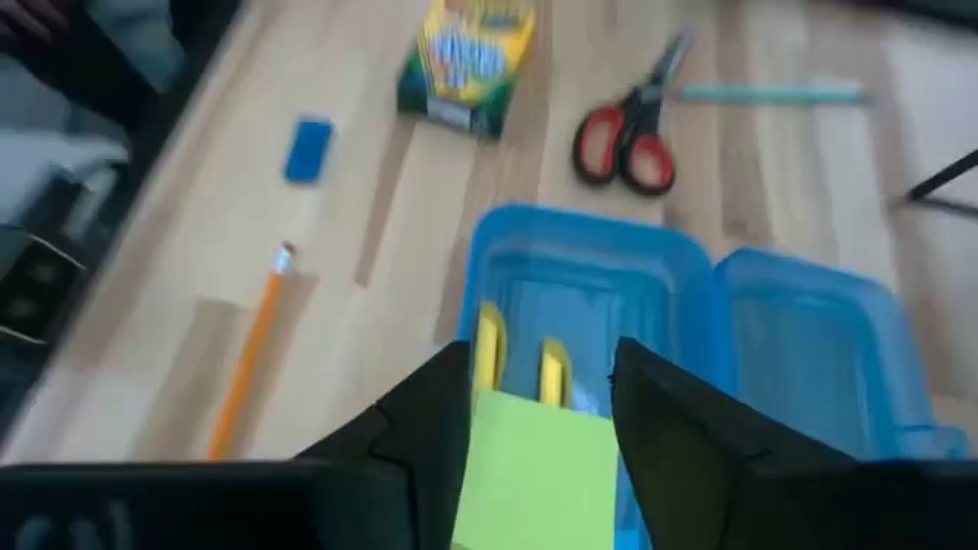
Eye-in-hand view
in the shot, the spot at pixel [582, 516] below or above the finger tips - below
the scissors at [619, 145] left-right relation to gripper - right
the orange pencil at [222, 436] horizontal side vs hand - left
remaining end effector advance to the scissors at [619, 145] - 26.6 centimetres
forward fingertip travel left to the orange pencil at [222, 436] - 10.3 centimetres
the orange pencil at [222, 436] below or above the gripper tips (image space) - below
